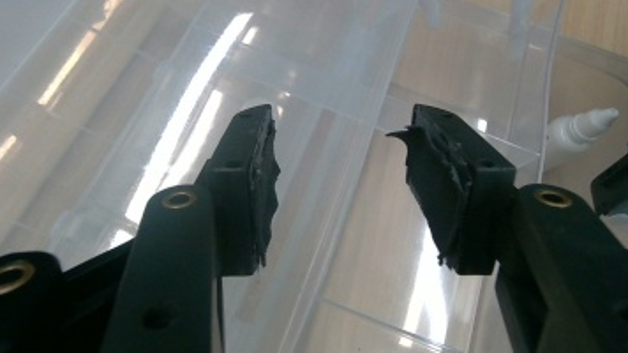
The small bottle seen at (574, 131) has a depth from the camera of 26.2cm.
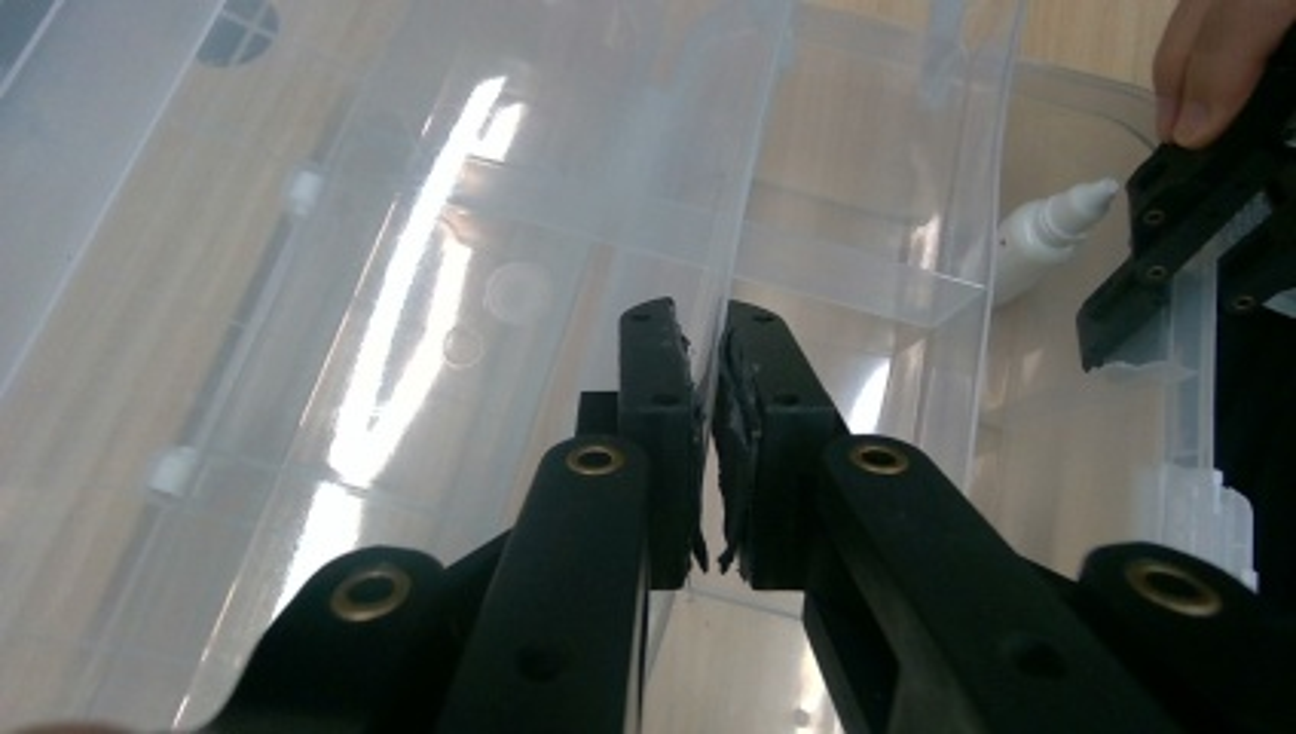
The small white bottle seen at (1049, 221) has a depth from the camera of 25.9cm.
